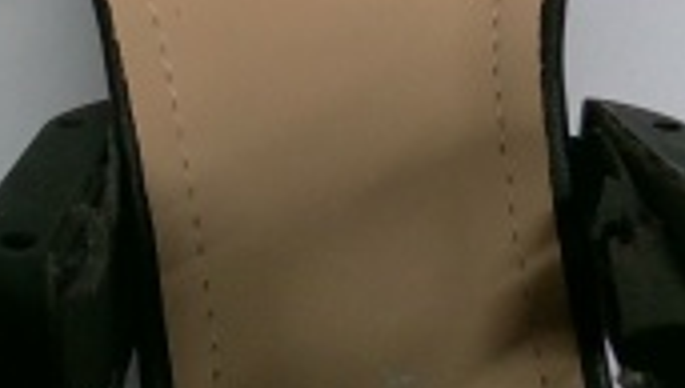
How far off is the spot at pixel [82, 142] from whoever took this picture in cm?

8.5 cm

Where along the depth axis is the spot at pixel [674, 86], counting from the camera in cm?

13.5 cm

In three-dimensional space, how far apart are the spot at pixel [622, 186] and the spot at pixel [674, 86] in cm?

5.2 cm

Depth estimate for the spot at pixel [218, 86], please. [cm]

8.5 cm

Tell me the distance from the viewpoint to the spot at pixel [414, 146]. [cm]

8.9 cm

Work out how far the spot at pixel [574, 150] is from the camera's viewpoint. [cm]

9.5 cm

